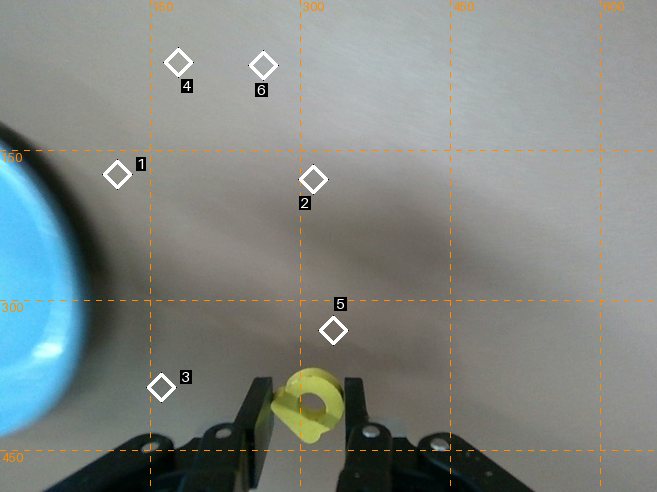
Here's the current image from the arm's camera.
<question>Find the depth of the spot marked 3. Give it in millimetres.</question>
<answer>235 millimetres.</answer>
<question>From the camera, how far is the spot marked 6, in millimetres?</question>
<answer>182 millimetres.</answer>
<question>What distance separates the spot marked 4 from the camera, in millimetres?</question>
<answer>187 millimetres.</answer>
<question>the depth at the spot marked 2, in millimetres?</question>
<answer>192 millimetres.</answer>
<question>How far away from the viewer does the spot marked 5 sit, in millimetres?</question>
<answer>210 millimetres.</answer>
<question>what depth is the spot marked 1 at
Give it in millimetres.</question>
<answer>205 millimetres.</answer>
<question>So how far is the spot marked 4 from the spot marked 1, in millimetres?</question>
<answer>66 millimetres.</answer>
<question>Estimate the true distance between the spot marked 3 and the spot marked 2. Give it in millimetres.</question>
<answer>155 millimetres.</answer>
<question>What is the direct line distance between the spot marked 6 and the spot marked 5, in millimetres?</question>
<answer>134 millimetres.</answer>
